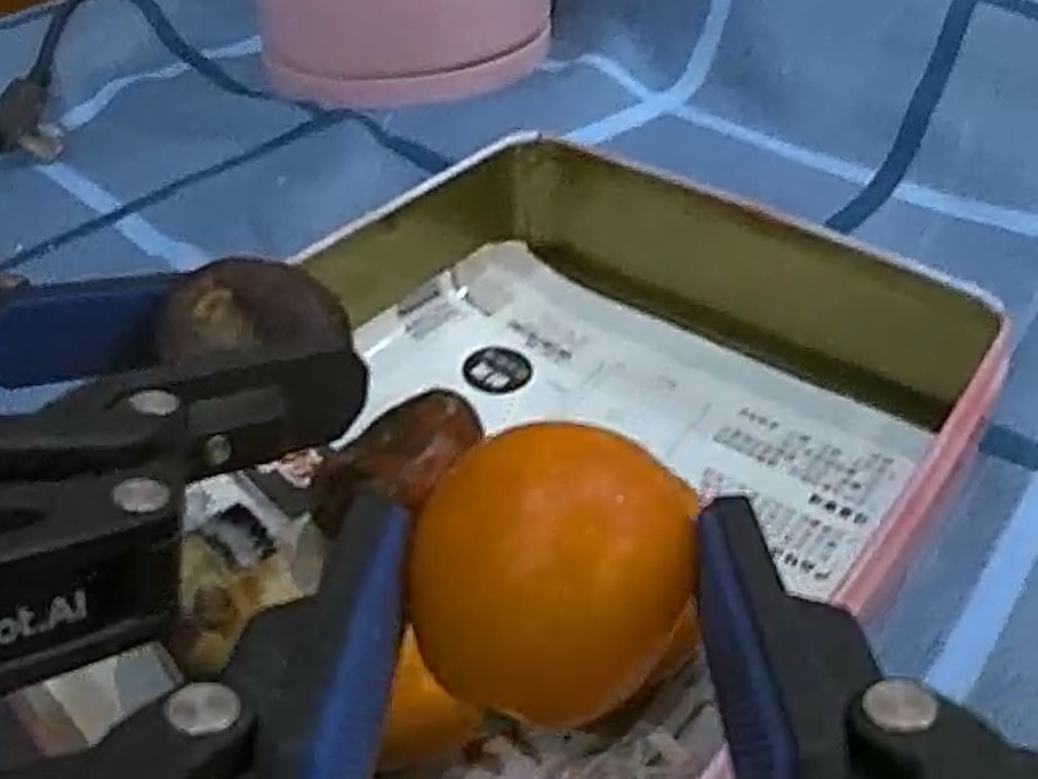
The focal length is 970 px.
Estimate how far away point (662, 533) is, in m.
0.110
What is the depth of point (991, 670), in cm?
17.5
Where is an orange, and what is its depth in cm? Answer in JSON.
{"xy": [550, 572], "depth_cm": 10.5}
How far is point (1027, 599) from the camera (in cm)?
18.9
